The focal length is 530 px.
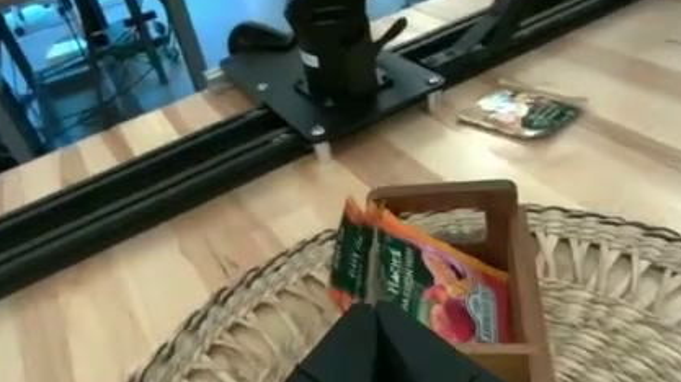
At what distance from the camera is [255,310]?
0.968 ft

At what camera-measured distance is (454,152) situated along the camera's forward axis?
39.2 centimetres

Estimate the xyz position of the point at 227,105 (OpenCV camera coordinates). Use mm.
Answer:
(-109, -82, 517)

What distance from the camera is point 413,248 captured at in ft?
0.783

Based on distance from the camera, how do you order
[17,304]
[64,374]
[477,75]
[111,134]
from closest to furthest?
[64,374] → [17,304] → [477,75] → [111,134]

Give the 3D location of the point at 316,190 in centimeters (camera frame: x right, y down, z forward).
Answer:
(-1.8, 0.0, 38.3)

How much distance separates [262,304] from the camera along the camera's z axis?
0.297m

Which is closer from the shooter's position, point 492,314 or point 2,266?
point 492,314

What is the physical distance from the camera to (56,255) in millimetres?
356

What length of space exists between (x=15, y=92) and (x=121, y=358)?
96.13 inches

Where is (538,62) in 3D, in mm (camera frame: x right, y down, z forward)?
(174, -112, 479)

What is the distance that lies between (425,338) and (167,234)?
12.49 inches

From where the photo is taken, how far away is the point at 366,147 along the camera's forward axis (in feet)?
1.362

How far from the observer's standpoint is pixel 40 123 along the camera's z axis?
2172mm

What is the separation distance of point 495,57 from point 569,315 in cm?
28.8

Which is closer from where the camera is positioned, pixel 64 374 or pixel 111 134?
pixel 64 374

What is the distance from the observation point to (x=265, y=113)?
44.9 centimetres

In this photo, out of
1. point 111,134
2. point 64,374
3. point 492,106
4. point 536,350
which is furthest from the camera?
point 111,134

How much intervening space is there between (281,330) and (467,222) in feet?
0.372

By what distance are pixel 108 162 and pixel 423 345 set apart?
1.471ft

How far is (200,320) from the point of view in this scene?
29.4cm

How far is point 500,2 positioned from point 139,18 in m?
2.655

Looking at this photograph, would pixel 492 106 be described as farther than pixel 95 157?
No
